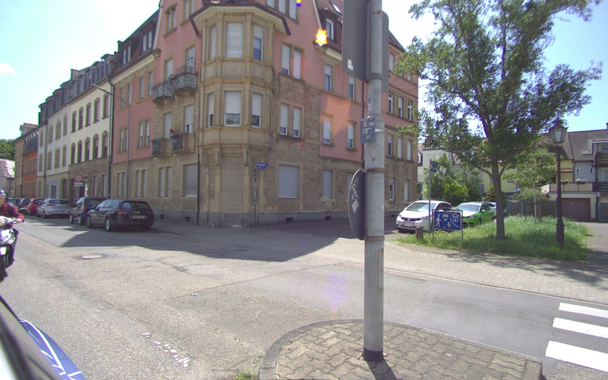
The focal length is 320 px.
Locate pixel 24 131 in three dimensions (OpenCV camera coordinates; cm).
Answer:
(-4742, -957, 5446)

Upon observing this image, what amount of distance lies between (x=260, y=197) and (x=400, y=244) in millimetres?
7973

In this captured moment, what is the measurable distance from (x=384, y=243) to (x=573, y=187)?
90.5ft

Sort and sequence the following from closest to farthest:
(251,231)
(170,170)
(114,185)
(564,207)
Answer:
(564,207), (251,231), (170,170), (114,185)

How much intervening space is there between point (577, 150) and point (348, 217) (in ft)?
102

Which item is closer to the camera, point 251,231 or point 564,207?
point 564,207

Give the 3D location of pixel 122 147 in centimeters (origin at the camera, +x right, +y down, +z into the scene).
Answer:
(-1412, -323, 2528)

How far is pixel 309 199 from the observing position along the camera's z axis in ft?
61.9

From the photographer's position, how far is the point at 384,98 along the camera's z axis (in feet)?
8.51

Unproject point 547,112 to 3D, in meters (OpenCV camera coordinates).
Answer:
(8.27, -2.49, 10.52)

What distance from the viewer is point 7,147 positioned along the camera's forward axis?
238 feet

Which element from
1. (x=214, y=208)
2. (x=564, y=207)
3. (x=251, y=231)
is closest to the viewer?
(x=564, y=207)

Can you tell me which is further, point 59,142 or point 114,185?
point 59,142

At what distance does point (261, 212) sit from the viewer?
16.4m

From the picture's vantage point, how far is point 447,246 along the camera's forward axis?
10.3m

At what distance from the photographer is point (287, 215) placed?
17.6 m

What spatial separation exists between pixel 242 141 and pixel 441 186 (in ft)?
74.3

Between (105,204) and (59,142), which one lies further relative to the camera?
(59,142)

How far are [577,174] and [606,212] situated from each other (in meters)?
9.66

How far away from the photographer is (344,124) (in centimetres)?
2128

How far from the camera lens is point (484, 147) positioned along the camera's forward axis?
15.0 m

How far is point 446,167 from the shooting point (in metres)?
30.9

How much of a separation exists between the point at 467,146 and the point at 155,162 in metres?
18.1
